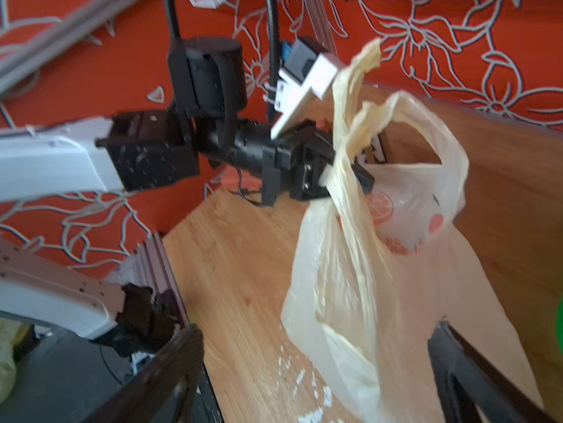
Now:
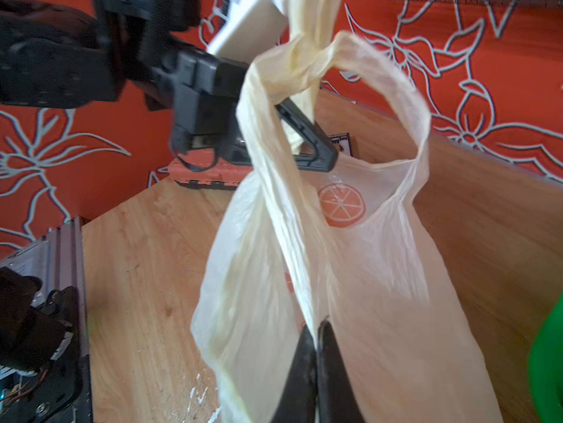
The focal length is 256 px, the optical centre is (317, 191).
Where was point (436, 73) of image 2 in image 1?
[457, 49]
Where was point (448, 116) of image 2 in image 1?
[474, 88]
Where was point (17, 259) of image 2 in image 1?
[121, 272]
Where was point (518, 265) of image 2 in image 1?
[552, 230]
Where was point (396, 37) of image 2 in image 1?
[412, 18]
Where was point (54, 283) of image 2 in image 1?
[154, 288]
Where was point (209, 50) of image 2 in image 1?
moved
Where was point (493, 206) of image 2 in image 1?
[525, 176]
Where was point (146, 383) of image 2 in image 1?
[243, 356]
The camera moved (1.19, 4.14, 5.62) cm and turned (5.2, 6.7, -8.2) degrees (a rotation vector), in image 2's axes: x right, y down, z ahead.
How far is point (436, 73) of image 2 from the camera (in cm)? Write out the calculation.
Match in image 1: (457, 49)
Lens distortion: small, but non-square pixels can throw off triangulation
Depth by eye ≈ 52.6 cm
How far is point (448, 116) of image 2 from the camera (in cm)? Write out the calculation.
Match in image 1: (474, 88)
Lens distortion: small, but non-square pixels can throw off triangulation
Depth by eye ≈ 55.2 cm
